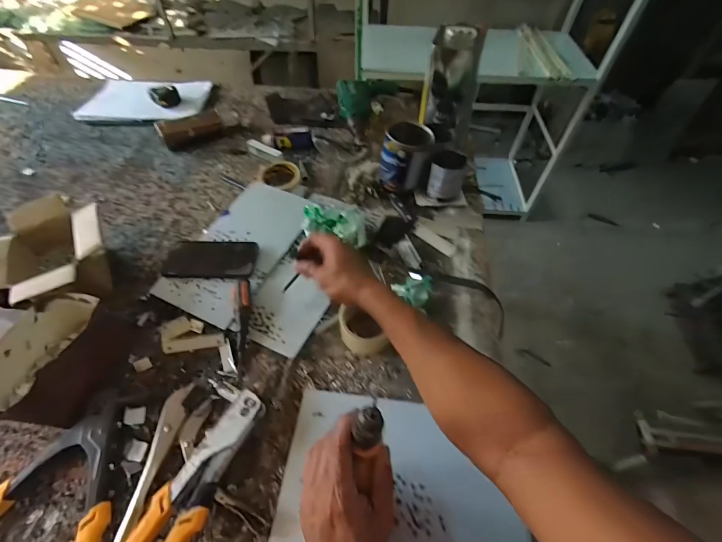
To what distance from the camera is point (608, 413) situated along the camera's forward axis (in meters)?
1.356

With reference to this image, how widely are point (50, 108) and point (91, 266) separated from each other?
0.897 metres

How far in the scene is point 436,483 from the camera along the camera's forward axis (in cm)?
43.4

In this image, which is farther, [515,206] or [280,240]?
[515,206]

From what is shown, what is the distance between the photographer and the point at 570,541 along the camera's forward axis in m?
0.238

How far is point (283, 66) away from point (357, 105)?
1.782m

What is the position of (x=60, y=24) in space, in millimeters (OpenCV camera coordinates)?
(-1721, -1414, 1964)

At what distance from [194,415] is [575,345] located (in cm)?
150.6

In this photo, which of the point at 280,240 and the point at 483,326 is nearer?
the point at 483,326

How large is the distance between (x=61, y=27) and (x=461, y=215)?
8.584 ft

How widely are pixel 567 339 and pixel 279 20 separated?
2303 millimetres

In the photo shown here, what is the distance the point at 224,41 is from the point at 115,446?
2.240 m

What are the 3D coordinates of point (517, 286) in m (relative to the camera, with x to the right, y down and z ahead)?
(0.731, 0.070, 1.598)

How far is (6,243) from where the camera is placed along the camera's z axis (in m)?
0.567

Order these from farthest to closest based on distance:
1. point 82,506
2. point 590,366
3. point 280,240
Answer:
point 590,366 > point 280,240 > point 82,506

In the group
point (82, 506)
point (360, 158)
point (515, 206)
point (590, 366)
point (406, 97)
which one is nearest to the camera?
point (82, 506)

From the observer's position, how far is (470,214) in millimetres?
755

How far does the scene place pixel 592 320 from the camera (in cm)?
145.0

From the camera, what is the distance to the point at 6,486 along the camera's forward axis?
16.53 inches

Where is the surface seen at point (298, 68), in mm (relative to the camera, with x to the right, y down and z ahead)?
(-369, -1191, 2014)

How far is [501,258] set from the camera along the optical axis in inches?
64.00

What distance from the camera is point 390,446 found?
1.507ft
